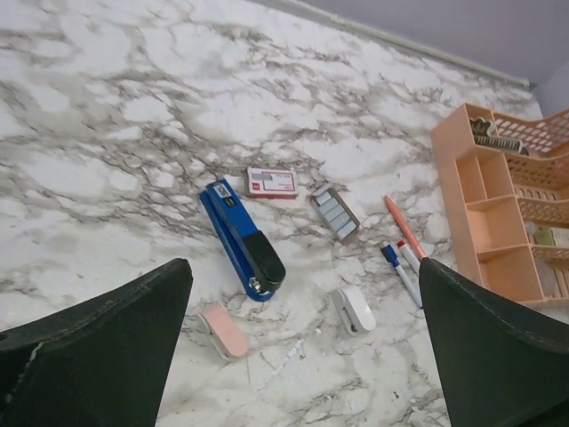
**Question:** Depth-wise, which is further back, the point at x=176, y=269 or the point at x=28, y=66?
**Answer:** The point at x=28, y=66

**Question:** Distance from the red-and-white printed sleeve @ x=272, y=182 to the point at x=324, y=62?
**Answer:** Around 26.9 cm

**Question:** Tell me the distance from the viewpoint to the red-and-white printed sleeve @ x=272, y=182.
**Answer:** Around 50.9 cm

**Question:** If you measured straight from the point at x=310, y=350 to the point at x=26, y=135 with a ruler, what would you get?
**Answer:** Around 39.9 cm

**Question:** Please determine how far apart the point at x=412, y=205 and the point at x=176, y=269 are.
**Answer:** Around 52.5 cm

**Question:** Say which is more distant from the camera: the point at x=412, y=205 or the point at x=26, y=135.
**Answer:** The point at x=412, y=205

**Question:** Given 100 cm, is the point at x=389, y=287 nearer the camera than that? Answer yes or no.
**Answer:** Yes

**Question:** Find the difference in distance from the camera, the point at x=324, y=62 versus the point at x=310, y=350.
**Answer:** Around 18.9 cm

